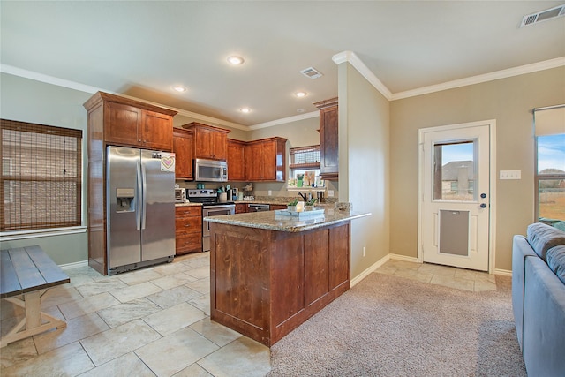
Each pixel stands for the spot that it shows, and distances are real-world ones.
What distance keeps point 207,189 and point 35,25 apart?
3577 mm

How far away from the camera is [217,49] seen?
2.91 meters

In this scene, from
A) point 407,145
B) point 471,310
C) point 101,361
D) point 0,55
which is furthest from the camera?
point 407,145

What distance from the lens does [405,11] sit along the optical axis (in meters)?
2.29

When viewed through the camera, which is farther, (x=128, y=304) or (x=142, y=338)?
(x=128, y=304)

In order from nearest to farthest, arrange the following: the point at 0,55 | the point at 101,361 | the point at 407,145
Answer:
the point at 101,361 < the point at 0,55 < the point at 407,145

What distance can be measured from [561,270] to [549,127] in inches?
117

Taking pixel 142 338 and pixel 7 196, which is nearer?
pixel 142 338

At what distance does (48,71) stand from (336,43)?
381 centimetres

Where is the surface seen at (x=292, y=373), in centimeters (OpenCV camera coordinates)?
(7, 121, 167)

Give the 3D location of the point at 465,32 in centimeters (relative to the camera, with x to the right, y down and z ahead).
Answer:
(186, -159, 259)

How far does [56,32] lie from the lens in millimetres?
2570

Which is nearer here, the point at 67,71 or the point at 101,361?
the point at 101,361

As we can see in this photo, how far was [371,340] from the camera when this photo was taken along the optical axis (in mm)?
2047

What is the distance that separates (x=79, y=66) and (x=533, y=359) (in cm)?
505

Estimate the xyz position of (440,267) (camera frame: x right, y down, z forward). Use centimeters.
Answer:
(242, 121, 391)

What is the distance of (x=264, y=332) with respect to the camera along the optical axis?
197 cm

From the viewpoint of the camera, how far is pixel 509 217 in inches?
136

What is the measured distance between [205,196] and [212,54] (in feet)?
10.4

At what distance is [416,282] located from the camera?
10.9 feet

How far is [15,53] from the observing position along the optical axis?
297 centimetres

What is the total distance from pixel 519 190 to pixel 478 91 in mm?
1478

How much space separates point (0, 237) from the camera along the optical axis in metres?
3.24
